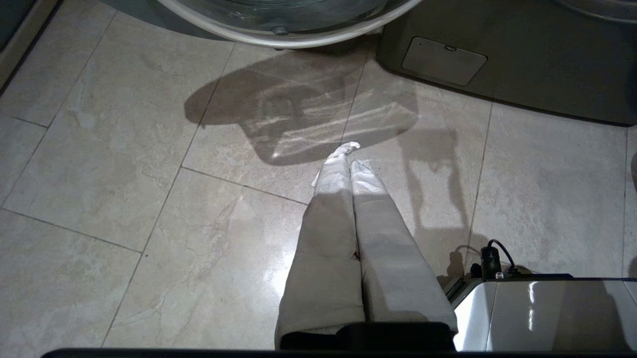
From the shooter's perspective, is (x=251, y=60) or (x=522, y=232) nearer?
(x=522, y=232)

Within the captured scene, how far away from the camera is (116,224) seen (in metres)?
0.70

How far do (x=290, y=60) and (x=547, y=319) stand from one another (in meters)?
0.73

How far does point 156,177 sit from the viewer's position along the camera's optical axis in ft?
2.39

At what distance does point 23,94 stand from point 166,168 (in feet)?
1.35

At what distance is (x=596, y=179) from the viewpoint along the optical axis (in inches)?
29.76

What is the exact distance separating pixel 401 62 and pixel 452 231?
16.08 inches

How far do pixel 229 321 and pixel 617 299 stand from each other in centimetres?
64.3

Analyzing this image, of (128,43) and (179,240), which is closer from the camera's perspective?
(179,240)

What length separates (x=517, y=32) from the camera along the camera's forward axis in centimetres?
59.0

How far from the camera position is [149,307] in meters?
0.66

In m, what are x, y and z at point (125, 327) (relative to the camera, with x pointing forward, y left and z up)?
(0.645, 0.390, -0.292)

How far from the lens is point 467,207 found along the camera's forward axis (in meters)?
0.73

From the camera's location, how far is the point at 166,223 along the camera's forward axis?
70.2 cm

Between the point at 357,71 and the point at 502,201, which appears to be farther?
the point at 357,71

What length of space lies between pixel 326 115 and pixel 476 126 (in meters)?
0.37

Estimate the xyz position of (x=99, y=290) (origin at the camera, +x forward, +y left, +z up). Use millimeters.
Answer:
(663, 454, -223)

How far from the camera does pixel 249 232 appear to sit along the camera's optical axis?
2.302 ft

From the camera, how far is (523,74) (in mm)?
686

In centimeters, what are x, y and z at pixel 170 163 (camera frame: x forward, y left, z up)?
(73.8, 34.0, 4.6)

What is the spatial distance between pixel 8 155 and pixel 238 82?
548 millimetres
